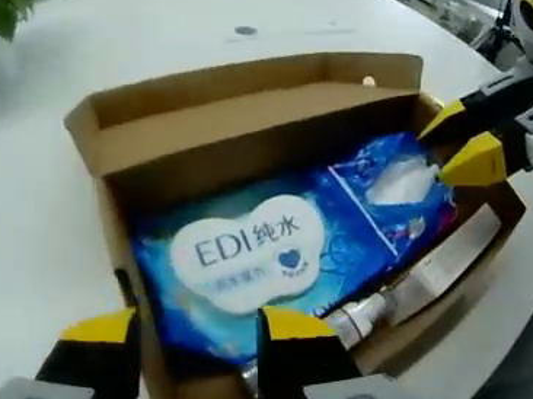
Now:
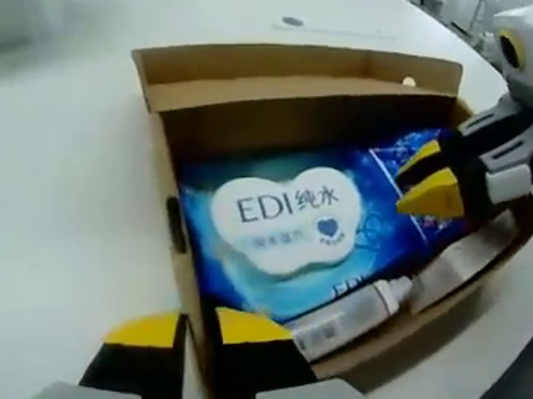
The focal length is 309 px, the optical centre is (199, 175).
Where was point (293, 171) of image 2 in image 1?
[250, 204]
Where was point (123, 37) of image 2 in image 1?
[77, 74]
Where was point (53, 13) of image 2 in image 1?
[6, 59]
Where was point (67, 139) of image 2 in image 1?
[33, 194]
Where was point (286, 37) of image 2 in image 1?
[237, 51]
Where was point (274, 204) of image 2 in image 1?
[232, 243]
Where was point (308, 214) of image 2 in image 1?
[267, 249]
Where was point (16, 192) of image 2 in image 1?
out of view
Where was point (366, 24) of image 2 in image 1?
[323, 19]
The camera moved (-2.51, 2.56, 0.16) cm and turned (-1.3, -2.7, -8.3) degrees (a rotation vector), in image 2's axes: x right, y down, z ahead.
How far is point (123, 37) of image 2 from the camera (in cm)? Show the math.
Same point in image 1: (77, 74)
Lens distortion: too large to triangulate
Estimated depth: about 43.3 cm
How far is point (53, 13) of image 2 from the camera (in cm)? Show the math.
Same point in image 1: (6, 59)
Lens distortion: too large to triangulate
Estimated depth: about 44.3 cm
